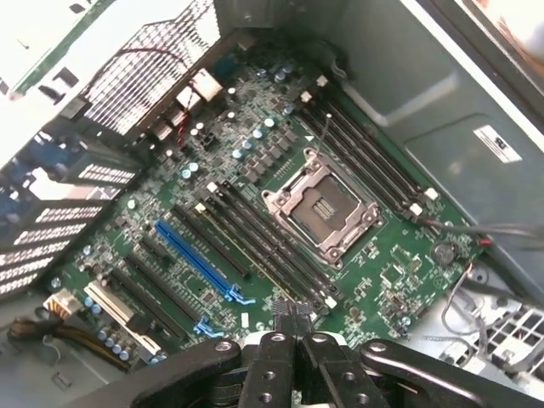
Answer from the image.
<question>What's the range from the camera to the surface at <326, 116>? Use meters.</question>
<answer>~0.314 m</answer>
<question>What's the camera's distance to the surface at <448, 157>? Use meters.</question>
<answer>~0.270 m</answer>
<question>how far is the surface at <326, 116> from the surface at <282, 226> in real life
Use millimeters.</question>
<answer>~111 mm</answer>
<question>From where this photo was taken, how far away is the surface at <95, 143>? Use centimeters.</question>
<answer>~22.2 cm</answer>
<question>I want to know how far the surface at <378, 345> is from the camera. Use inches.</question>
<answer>~4.0 in</answer>
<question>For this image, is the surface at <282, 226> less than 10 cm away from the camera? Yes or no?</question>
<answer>no</answer>
